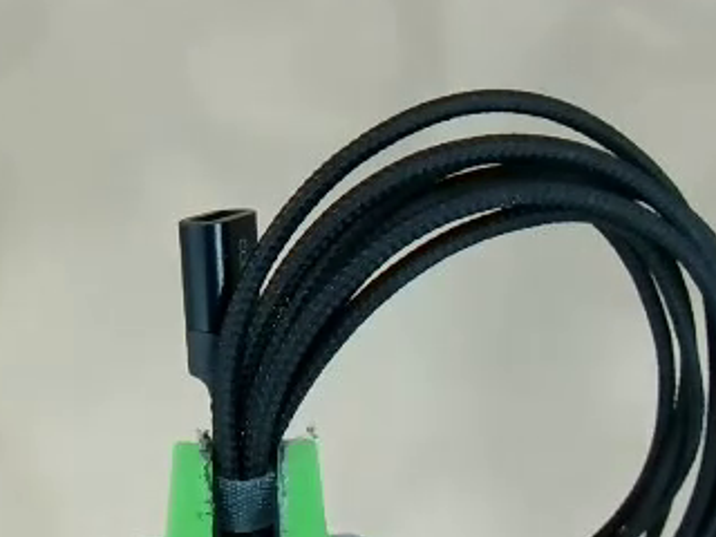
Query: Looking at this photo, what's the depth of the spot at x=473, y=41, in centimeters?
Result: 37 cm
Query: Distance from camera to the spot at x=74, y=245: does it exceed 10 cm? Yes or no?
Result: Yes
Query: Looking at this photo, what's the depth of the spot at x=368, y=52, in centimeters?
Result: 36 cm
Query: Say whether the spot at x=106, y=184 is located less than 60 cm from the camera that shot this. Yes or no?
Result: Yes
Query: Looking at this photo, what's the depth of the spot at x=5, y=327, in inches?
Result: 13 in
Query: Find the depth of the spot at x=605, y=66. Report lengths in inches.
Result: 15 in
